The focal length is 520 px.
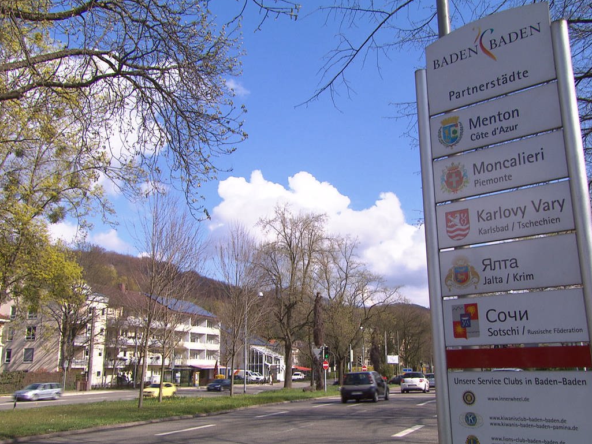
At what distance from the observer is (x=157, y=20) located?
739cm

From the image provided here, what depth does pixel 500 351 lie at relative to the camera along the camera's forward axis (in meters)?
3.91

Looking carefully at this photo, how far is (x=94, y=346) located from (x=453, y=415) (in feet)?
219

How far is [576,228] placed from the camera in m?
3.78

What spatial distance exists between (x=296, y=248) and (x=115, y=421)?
28068 millimetres

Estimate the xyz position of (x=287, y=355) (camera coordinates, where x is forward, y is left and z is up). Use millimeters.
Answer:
(41276, 653, -10682)

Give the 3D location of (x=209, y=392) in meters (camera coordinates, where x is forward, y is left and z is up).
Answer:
(49.12, 8.19, -16.24)

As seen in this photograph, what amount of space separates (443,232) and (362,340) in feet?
184

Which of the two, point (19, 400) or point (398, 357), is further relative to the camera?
point (398, 357)

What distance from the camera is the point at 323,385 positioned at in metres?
44.5

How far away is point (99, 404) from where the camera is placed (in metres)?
25.7

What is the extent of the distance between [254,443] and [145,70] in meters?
8.14

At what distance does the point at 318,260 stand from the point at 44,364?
126 feet

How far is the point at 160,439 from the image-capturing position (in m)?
12.5

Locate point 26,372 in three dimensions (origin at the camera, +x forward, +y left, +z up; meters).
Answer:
(50.29, 26.35, -14.72)

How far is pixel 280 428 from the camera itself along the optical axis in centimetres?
1465

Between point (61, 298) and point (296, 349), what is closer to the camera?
point (61, 298)

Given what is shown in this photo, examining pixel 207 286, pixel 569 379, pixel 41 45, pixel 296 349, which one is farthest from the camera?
pixel 296 349

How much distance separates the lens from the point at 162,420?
1870 cm

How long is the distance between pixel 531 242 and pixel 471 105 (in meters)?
1.36

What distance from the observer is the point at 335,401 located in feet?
97.0

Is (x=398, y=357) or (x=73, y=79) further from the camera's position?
(x=398, y=357)

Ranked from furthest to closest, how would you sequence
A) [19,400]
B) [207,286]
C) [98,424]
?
[19,400], [207,286], [98,424]
